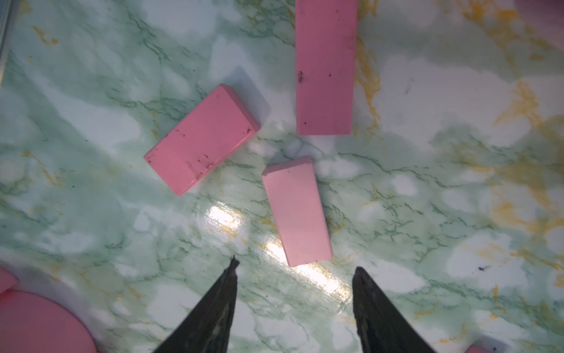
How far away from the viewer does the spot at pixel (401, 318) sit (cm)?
Close to 6.5 cm.
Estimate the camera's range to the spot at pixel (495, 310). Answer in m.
Looks like 0.148 m.
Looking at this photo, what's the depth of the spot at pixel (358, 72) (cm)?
The camera is 10.9 cm from the spot at pixel (358, 72).
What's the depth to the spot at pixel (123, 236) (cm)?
Somewhere near 13.8 cm.
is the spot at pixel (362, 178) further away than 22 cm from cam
no
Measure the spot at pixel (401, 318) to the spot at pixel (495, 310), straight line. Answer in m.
About 0.154 m, straight-line.
